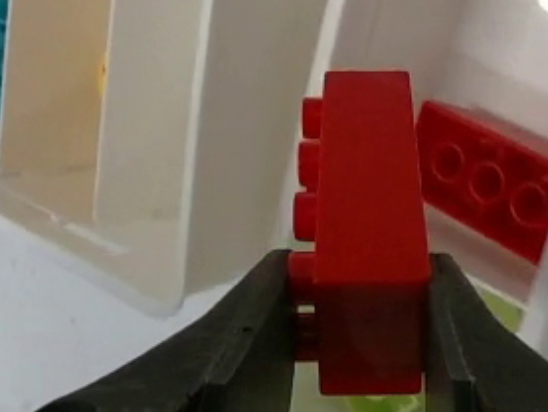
Q: Give the depth of the spot at pixel (80, 266) relative to the camera. Use a full sentence.
A: The spot at pixel (80, 266) has a depth from the camera of 290 millimetres.
Q: Give the depth of the spot at pixel (256, 333) relative to the camera. Use a full sentence.
A: The spot at pixel (256, 333) has a depth from the camera of 102 millimetres.
Q: Give the depth of the spot at pixel (463, 119) relative to the camera. Use a full sentence.
A: The spot at pixel (463, 119) has a depth from the camera of 241 millimetres.
Q: Give the depth of the spot at pixel (539, 337) relative to the camera. Use a full sentence.
A: The spot at pixel (539, 337) has a depth from the camera of 193 millimetres.
Q: Give the depth of the spot at pixel (321, 337) relative to the camera. Use a full sentence.
A: The spot at pixel (321, 337) has a depth from the camera of 136 millimetres.
